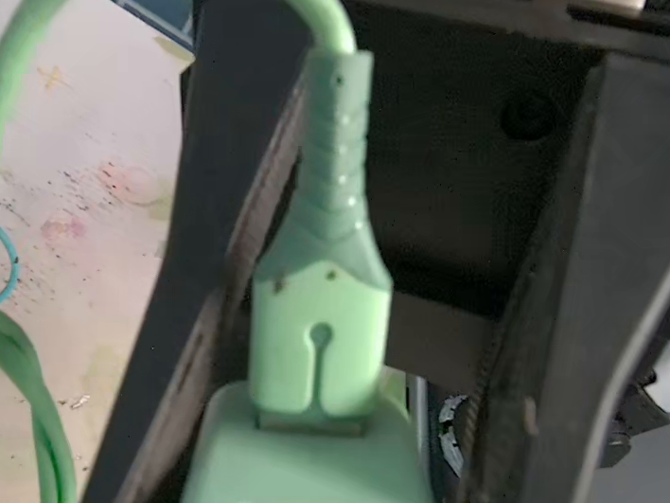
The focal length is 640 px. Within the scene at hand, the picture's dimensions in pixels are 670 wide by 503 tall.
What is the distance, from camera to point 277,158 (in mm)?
87

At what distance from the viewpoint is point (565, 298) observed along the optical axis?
7.4 cm

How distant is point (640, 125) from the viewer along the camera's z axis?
8.5 centimetres

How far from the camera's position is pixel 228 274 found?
0.077 meters

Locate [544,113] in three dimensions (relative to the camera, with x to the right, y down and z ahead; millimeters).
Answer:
(31, -19, 100)

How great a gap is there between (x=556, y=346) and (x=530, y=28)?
0.153 ft

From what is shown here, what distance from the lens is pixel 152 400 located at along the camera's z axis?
6.8 cm

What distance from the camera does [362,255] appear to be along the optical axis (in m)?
0.071

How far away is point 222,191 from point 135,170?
0.382 metres

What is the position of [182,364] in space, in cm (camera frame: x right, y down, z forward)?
(-1.8, 1.2, 7.0)

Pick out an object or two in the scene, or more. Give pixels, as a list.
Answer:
- green USB plug (315, 328)

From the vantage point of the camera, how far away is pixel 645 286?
75 millimetres

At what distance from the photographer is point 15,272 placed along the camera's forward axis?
13.40 inches
